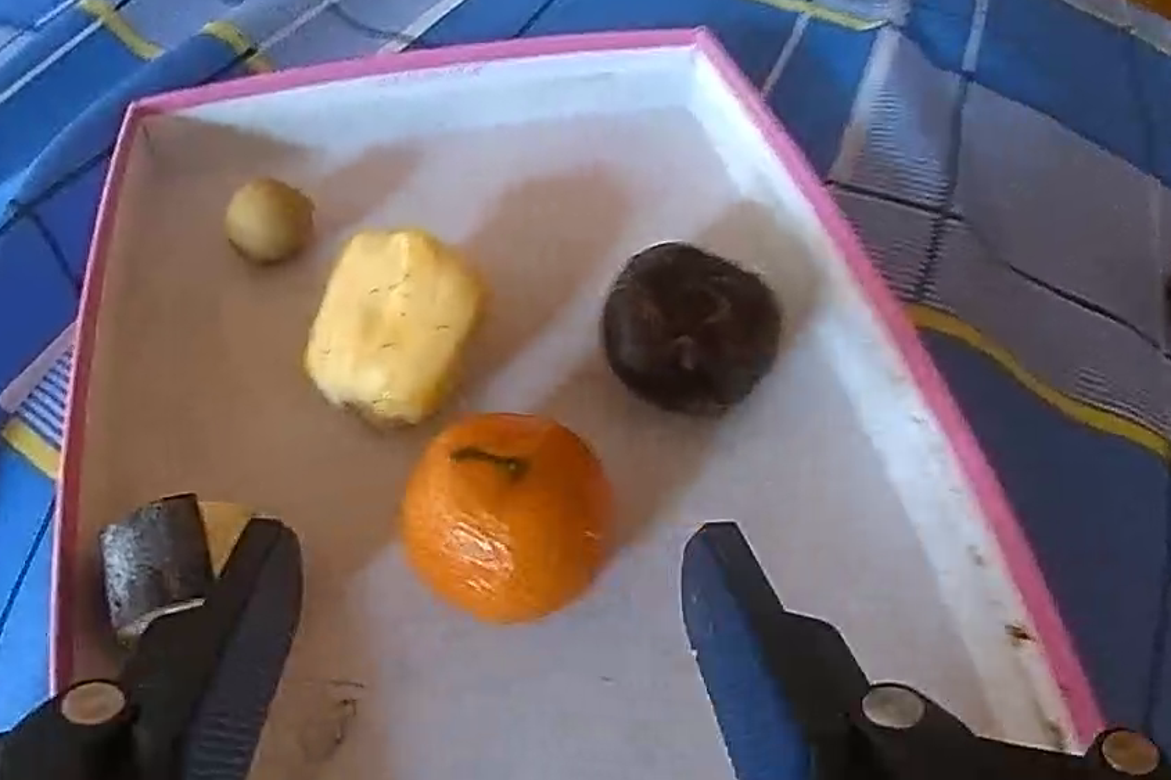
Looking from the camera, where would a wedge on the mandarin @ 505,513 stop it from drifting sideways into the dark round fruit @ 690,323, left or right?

right

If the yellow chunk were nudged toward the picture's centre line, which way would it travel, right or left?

right

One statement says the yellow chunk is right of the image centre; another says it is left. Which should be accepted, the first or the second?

the second

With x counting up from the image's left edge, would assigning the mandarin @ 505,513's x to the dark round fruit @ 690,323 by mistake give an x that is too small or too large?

too small

